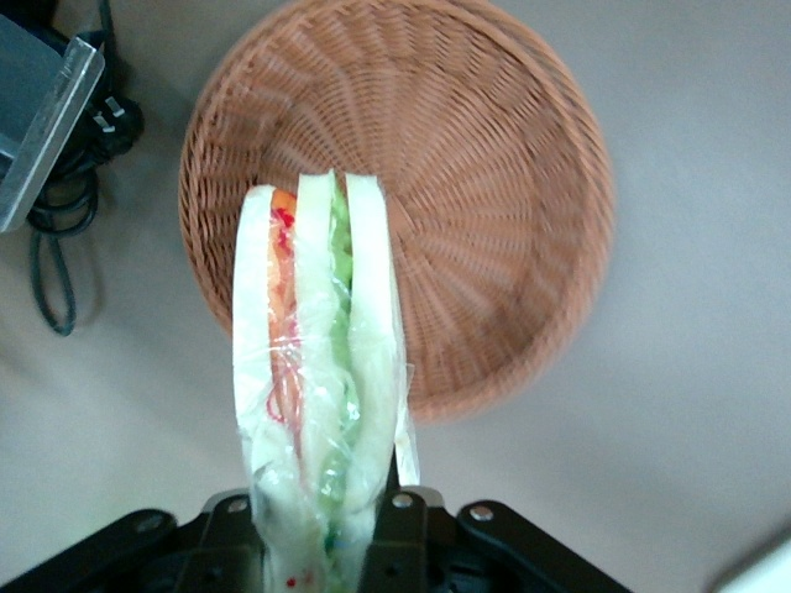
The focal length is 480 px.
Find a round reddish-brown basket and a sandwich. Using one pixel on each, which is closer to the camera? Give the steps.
Round reddish-brown basket: at (494, 222), depth ≈ 34.6 cm
Sandwich: at (319, 372), depth ≈ 12.0 cm
Depths: 12.0 < 34.6
Closer to the camera: sandwich
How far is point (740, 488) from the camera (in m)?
0.390
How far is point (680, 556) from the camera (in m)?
0.418
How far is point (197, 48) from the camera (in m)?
0.356
